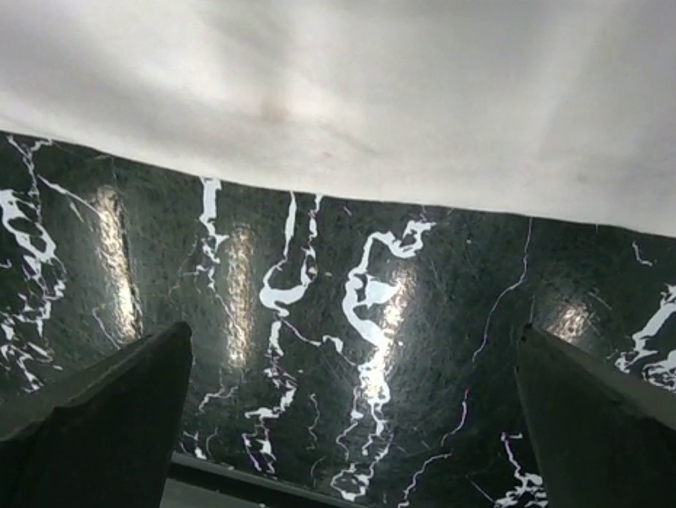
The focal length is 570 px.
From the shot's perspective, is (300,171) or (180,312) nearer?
(300,171)

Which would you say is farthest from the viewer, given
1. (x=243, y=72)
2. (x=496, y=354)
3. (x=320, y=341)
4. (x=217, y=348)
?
(x=217, y=348)

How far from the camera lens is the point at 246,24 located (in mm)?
170

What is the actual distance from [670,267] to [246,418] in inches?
9.64

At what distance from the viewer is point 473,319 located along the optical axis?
249mm

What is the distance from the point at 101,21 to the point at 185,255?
0.111 m

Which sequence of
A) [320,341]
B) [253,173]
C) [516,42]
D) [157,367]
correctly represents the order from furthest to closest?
[320,341] > [253,173] > [516,42] > [157,367]

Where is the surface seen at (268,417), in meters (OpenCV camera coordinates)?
(-0.041, 0.097, 0.339)

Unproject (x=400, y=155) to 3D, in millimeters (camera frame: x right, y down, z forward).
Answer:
(21, -32, 187)

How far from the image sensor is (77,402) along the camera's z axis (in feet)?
0.309

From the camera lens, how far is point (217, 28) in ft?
0.567

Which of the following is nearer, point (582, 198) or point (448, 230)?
point (582, 198)

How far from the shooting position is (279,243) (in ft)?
0.810

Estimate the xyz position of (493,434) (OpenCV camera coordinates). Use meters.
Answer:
(0.083, 0.096, 0.300)

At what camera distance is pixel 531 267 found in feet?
0.732

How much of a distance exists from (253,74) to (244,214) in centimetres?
7.5

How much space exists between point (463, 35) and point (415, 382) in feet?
0.589

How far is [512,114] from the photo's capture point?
168mm

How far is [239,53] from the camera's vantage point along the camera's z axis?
0.176m

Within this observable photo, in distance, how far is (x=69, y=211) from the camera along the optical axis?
0.265 m

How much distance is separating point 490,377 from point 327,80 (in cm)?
16.6

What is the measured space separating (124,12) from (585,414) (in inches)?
6.72

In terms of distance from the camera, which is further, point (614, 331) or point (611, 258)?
point (614, 331)
